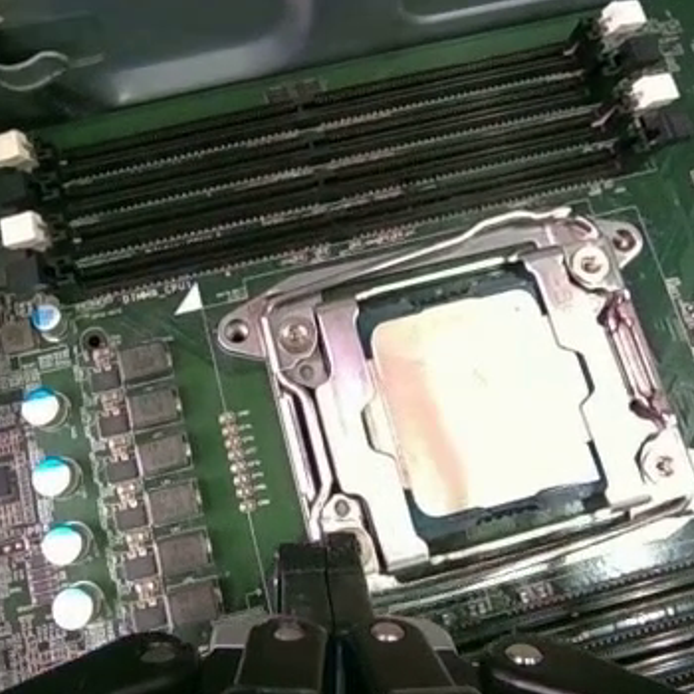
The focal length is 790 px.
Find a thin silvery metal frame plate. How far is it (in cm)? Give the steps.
Location: (298, 330)
Endpoints: (292, 460), (652, 356)
Apparent size = sqrt((652 - 292)**2 + (460 - 356)**2) = 375 px
Actual size ~ 8.3 cm
Depth = focal length * actual size / apparent size = 790 * 8.3 / 375 = 17.5 cm
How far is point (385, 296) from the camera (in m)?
0.180
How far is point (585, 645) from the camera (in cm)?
15.9
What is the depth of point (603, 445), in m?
0.167
